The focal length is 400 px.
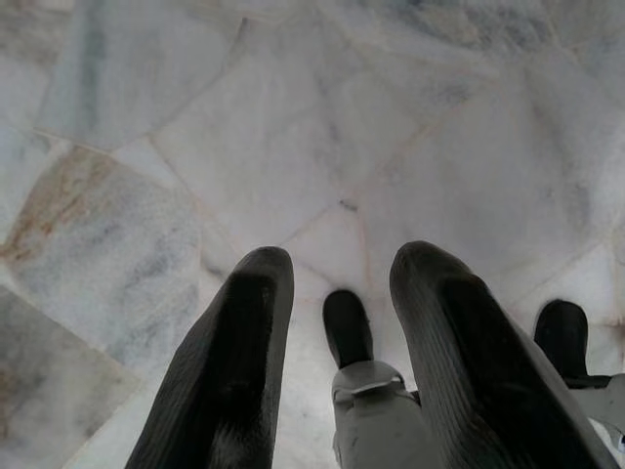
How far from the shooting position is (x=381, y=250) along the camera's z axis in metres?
0.670

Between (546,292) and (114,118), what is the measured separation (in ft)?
2.675

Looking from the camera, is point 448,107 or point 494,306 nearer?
point 494,306

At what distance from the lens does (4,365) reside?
746mm

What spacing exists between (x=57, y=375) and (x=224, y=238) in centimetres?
40.6

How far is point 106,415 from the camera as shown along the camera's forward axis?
0.715 metres

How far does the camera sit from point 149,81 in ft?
2.399

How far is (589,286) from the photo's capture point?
637mm

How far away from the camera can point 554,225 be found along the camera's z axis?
2.120 ft

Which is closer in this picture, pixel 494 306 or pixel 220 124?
pixel 494 306

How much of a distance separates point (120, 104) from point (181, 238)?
281 millimetres

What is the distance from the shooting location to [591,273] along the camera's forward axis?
0.638 meters

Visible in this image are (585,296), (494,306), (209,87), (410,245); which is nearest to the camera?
(494,306)

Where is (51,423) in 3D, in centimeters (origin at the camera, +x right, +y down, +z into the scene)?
(-49.0, 34.4, 72.9)

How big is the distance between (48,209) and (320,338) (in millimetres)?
565

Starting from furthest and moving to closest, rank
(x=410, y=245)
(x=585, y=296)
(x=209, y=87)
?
(x=209, y=87)
(x=585, y=296)
(x=410, y=245)

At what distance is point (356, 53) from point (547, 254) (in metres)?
0.465

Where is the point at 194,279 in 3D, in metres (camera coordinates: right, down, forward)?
(-0.217, 0.078, 0.704)

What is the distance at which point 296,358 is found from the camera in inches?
26.69

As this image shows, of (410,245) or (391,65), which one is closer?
(410,245)

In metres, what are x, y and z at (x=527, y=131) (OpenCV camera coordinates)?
(0.349, -0.174, 0.657)

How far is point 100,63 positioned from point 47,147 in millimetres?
187

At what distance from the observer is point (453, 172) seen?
0.664 meters
